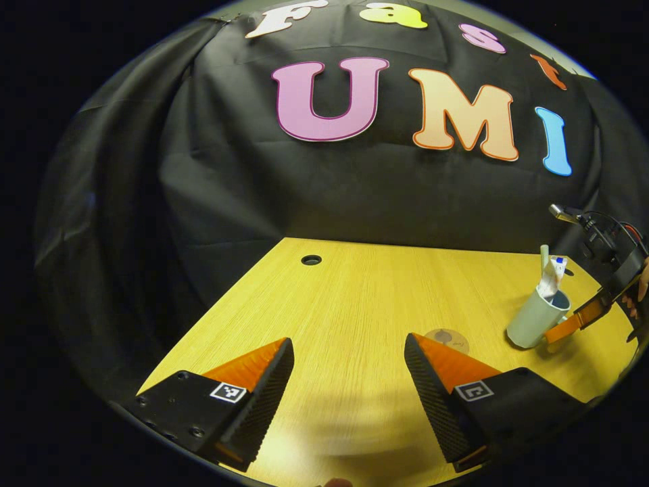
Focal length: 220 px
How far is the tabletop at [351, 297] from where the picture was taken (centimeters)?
Approx. 39.1 cm.
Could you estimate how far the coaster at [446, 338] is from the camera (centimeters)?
Approx. 26.6 cm.
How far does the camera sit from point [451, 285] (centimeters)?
Approx. 39.9 cm.
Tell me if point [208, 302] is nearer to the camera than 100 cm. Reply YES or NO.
YES.
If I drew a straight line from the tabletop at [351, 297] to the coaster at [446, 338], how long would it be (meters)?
Approx. 0.192 m.
